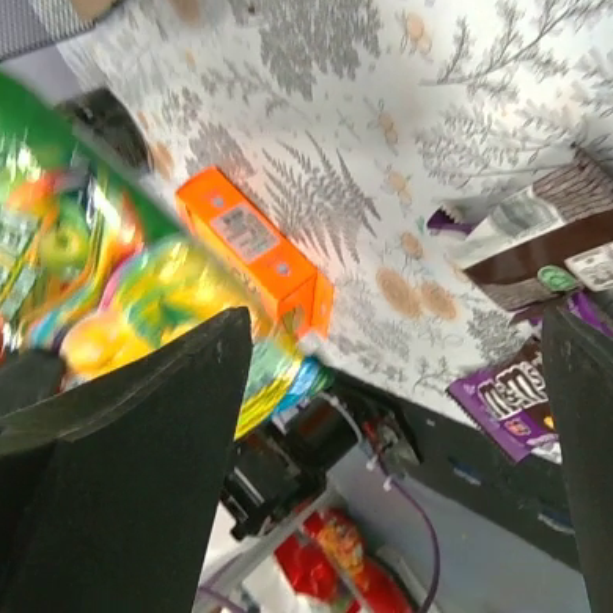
Operator: Scanning this image left to right, as in English, would you reach the brown packet @ (576, 228) before or after the centre?
Robot: after
Operator: If the two objects were slid sideways until they lined up along the camera's line of sight, which would be blocked from view, the small purple packet @ (502, 396) or the brown packet @ (576, 228)?
Robot: the small purple packet
Operator: Suppose the small purple packet @ (502, 396) and the brown packet @ (576, 228) were aligned directly in front of the lens, one behind the other. Which would hide the other, the brown packet @ (576, 228) or the small purple packet @ (502, 396)?
Robot: the brown packet
